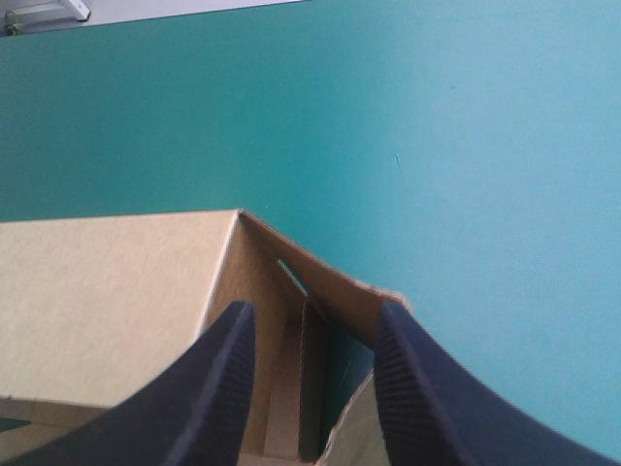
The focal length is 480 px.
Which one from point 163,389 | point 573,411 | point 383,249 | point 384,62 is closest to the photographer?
point 163,389

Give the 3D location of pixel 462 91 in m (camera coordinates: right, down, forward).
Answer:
(0.144, -0.112, 0.455)

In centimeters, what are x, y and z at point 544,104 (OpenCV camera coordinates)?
(20.7, -9.3, 42.6)

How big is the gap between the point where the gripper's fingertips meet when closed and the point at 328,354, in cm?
27.3

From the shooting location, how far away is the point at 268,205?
0.462 meters

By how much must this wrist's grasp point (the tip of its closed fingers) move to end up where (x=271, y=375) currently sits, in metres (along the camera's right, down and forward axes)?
(-0.031, 0.094, 0.247)

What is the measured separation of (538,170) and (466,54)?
0.144m

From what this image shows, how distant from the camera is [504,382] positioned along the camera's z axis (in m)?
0.340

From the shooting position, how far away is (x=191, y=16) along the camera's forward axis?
0.618 meters

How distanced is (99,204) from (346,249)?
0.281 m

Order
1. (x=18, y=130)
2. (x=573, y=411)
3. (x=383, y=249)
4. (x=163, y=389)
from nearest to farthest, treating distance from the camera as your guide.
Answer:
(x=163, y=389) < (x=573, y=411) < (x=383, y=249) < (x=18, y=130)

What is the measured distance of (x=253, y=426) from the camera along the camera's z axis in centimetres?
33.8

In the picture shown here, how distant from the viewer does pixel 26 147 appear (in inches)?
23.36

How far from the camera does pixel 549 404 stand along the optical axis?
0.327 meters

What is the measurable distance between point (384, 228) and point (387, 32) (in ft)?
0.750

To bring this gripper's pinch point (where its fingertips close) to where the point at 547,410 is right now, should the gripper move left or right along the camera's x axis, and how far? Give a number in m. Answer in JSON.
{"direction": "right", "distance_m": 0.159}

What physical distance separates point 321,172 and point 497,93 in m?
0.177

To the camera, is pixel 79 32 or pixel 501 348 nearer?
pixel 501 348

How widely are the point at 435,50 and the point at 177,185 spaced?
0.978 feet

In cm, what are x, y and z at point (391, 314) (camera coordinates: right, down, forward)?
(1.9, 2.4, 11.0)

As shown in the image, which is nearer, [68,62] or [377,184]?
[377,184]

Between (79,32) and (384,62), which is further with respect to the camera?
(79,32)

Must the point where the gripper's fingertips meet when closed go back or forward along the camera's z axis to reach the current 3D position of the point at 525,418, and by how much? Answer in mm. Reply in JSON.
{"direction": "back", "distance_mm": 49}

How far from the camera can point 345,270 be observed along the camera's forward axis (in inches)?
16.14

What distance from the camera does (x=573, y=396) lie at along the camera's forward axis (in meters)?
0.326

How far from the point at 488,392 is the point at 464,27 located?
47.8 centimetres

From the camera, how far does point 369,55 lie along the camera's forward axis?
50.8 centimetres
